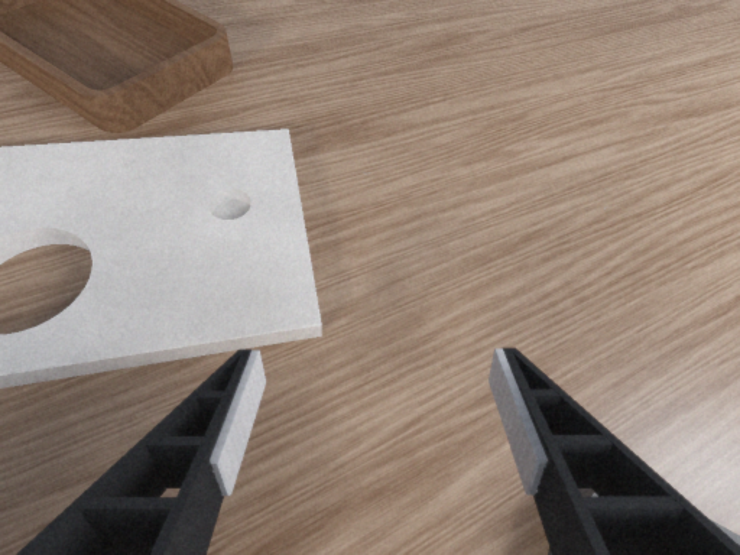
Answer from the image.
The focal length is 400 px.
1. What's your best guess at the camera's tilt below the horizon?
Approximately 58 deg
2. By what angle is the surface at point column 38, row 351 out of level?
Approximately 0 deg
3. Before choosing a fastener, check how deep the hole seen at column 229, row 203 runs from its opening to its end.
Approximately 0.7 cm
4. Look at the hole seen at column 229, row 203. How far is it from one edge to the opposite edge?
Approximately 1.8 cm
